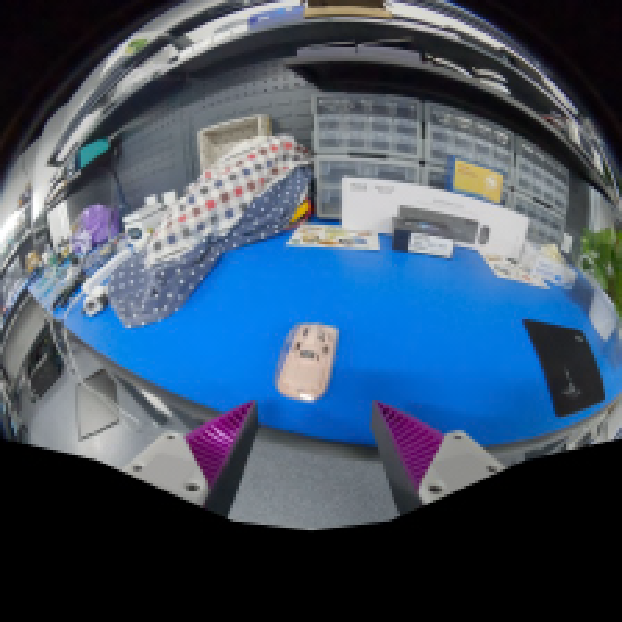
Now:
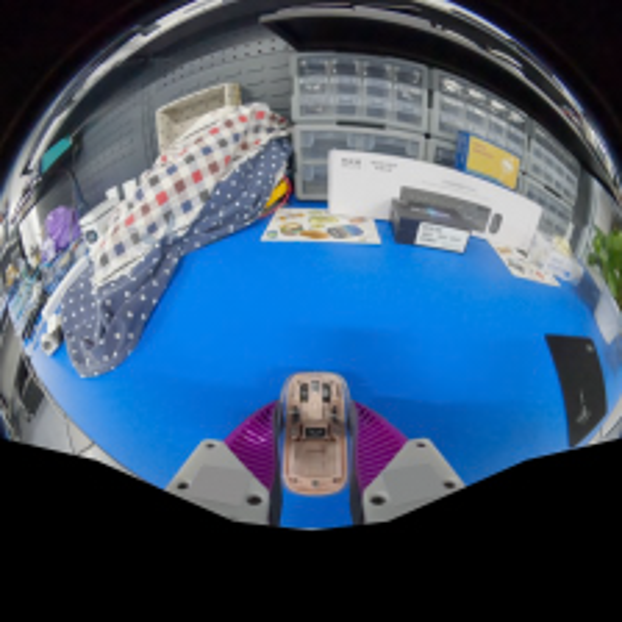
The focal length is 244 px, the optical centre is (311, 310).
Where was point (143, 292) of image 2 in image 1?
[192, 270]
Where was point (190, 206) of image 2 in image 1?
[231, 214]
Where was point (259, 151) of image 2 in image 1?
[287, 175]
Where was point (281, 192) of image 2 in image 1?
[304, 210]
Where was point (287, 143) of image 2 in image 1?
[309, 170]
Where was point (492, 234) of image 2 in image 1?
[482, 245]
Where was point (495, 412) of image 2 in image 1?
[463, 363]
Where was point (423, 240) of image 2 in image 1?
[415, 247]
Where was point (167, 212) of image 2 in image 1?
[214, 216]
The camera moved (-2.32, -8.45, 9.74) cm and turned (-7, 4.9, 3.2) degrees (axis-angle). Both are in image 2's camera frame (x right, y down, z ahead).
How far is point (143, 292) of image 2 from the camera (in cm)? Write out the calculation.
Match in image 1: (192, 270)
Lens distortion: too large to triangulate
Estimated depth ≈ 27.9 cm
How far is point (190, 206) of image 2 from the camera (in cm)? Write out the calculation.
Match in image 1: (231, 214)
Lens distortion: too large to triangulate
Estimated depth ≈ 35.7 cm
